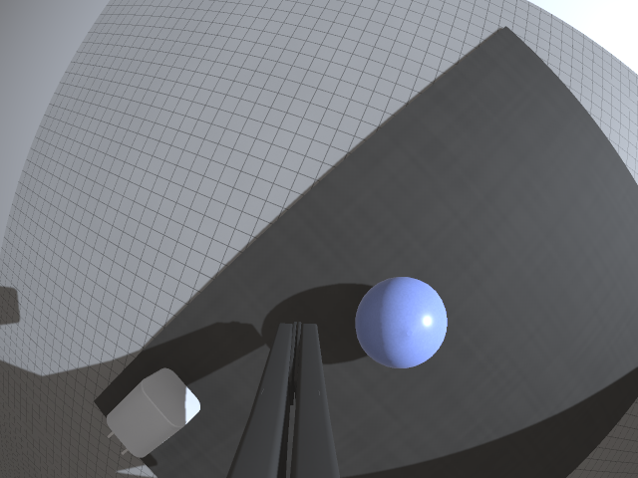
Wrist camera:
> The spot at pixel (229, 180) vs the ball at pixel (401, 322): is the first one farther from the camera?
yes
> what is distance of the plug at pixel (153, 412) to the camera
Depth: 13 centimeters.
> Tell me the distance between the plug at pixel (153, 412) and the ball at pixel (401, 322).
Close to 12 centimeters.
> What's the spatial distance between the spot at pixel (112, 196) and the spot at pixel (374, 123)?
The distance is about 16 centimeters.
> I wonder if the spot at pixel (542, 418) is further away from the camera than the spot at pixel (80, 51).
no
> Looking at this photo, what's the depth of the spot at pixel (451, 224)?
16 centimeters or so.
> Tell me how far into the scene the spot at pixel (224, 199) sits, measured from the camera.
17 centimeters.
